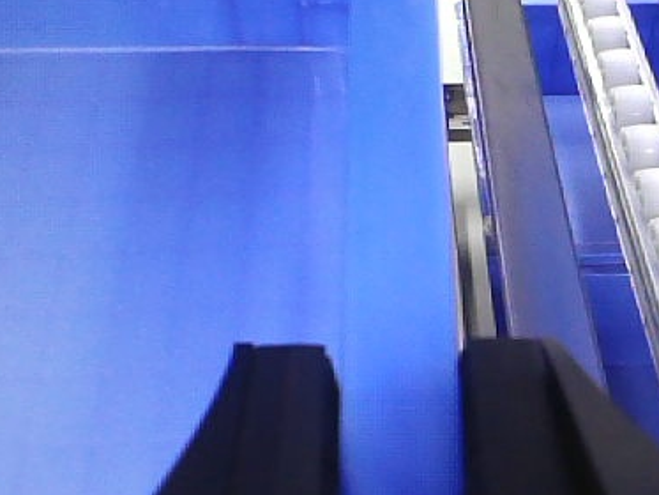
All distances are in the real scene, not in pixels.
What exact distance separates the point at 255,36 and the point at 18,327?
13.8 cm

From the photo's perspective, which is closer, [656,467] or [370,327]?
[656,467]

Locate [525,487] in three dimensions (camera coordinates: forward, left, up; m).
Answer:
(0.086, -0.019, -0.023)

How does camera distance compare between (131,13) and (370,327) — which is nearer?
(370,327)

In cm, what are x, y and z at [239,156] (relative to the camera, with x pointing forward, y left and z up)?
(32.8, 3.4, 3.4)

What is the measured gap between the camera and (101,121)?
0.331 metres

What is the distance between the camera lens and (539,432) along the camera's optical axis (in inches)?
3.69

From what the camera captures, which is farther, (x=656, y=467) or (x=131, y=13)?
(x=131, y=13)

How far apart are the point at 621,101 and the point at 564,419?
46.6cm

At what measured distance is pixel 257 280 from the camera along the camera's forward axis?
30.0cm

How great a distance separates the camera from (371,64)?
0.523 ft

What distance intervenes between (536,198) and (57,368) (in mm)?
214

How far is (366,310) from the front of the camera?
0.414 feet

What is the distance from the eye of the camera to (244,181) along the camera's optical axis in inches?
12.75

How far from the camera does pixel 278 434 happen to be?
9.4 centimetres

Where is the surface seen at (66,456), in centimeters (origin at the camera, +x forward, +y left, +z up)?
(28.1, 7.9, -6.3)

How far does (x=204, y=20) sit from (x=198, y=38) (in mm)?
12

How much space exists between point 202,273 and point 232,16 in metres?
0.101

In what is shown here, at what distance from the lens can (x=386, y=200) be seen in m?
0.140

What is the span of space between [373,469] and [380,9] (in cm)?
9.7

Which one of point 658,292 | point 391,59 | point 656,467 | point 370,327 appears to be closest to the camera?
point 656,467

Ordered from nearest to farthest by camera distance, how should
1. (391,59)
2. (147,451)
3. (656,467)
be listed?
(656,467) → (391,59) → (147,451)

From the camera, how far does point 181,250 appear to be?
1.010 feet
